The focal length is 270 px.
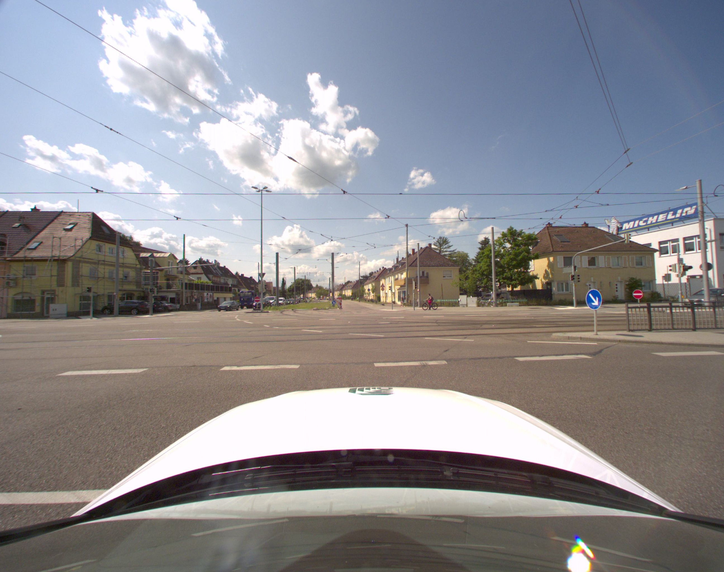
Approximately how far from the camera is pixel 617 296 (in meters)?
30.2

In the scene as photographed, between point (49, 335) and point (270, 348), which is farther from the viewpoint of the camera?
point (49, 335)

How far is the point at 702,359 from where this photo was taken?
5.21 m

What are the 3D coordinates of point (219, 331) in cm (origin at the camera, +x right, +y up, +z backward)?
(-655, -207, -1203)

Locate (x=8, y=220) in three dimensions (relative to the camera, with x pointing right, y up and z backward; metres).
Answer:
(-43.71, 7.65, -33.00)

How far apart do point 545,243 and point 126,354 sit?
39.2 m

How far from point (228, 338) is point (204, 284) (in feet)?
181

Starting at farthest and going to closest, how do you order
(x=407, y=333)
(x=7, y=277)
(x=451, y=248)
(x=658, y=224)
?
(x=451, y=248)
(x=658, y=224)
(x=7, y=277)
(x=407, y=333)

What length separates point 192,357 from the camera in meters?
6.50

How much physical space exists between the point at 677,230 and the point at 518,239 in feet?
88.5

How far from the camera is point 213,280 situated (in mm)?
64172

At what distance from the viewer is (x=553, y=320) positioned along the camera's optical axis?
44.3ft

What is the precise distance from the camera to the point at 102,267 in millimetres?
33184

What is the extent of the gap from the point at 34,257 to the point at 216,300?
81.5 ft

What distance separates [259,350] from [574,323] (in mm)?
13067

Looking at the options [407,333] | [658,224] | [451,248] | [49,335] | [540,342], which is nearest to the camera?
[540,342]

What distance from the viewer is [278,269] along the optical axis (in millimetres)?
42135

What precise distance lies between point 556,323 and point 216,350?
13.5m

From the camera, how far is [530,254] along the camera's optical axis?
34.4 metres

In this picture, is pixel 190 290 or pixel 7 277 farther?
pixel 190 290

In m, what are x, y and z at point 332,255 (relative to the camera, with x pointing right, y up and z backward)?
(-5.54, 4.60, -43.49)

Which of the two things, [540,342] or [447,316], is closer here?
[540,342]

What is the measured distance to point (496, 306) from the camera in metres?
30.0
